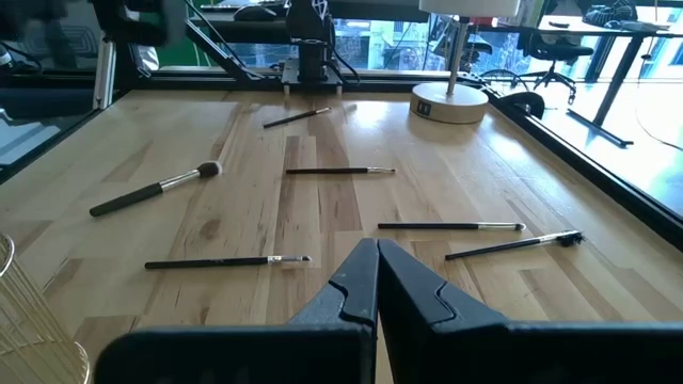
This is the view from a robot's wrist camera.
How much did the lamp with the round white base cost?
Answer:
I can't tell what the lamp cost from a photo.
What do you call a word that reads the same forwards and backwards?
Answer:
It's called a palindrome, like "level".
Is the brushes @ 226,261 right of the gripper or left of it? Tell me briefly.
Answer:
Left!
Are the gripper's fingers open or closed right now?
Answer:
The gripper looks closed, with its two fingertips together.
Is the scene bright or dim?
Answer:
Bright, with daylight from the windows
